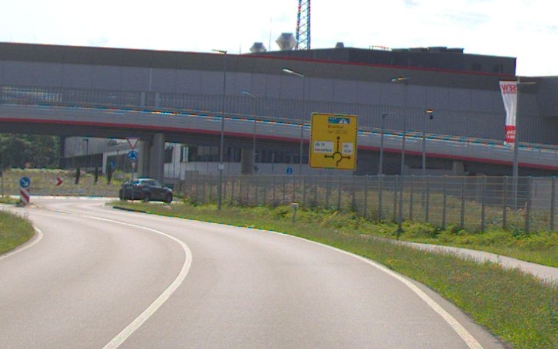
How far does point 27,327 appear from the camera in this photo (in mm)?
24803

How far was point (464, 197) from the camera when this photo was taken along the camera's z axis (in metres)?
77.6

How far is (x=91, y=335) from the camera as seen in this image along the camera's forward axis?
23842mm

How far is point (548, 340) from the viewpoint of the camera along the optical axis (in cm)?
2365

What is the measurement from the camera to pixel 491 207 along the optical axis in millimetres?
74172

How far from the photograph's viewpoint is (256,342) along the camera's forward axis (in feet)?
75.9
